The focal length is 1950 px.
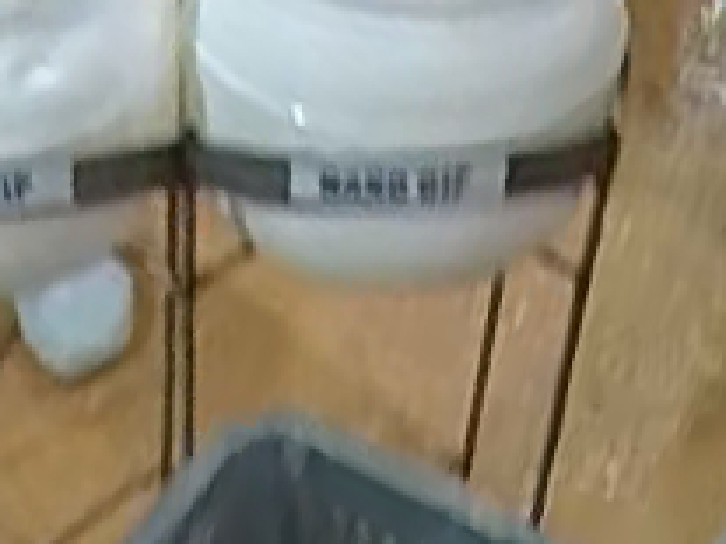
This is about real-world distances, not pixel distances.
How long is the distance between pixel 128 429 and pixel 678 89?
2.684ft

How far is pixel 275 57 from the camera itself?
1052mm

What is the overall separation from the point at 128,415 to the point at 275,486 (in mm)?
508

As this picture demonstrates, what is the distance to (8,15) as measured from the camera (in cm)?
99.9

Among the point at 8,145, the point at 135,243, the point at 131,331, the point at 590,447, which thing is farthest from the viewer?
the point at 590,447

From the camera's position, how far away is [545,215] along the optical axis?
109.3cm

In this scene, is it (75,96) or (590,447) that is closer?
(75,96)

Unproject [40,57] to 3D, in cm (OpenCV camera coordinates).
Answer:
(-16.7, -11.1, 99.9)

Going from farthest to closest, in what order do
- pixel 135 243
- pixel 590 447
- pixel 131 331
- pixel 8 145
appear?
pixel 590 447
pixel 131 331
pixel 135 243
pixel 8 145

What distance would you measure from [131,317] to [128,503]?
144 millimetres

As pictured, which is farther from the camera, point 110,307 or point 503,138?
point 110,307

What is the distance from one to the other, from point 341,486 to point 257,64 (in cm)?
23.1

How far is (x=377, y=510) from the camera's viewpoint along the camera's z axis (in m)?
1.042

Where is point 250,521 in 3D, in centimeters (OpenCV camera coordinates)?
(-5.9, 13.0, 101.7)

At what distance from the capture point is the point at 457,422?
159.4 centimetres

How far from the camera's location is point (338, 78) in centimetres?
103.0

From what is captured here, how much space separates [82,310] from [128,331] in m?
0.044

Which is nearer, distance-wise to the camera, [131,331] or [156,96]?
[156,96]

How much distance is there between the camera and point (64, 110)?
1.015m

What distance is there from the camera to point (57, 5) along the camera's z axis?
1.013m

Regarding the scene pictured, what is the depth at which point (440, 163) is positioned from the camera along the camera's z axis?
1056 mm

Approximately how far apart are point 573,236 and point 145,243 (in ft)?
1.024

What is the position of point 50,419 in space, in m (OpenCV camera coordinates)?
(-0.242, 0.115, 1.500)
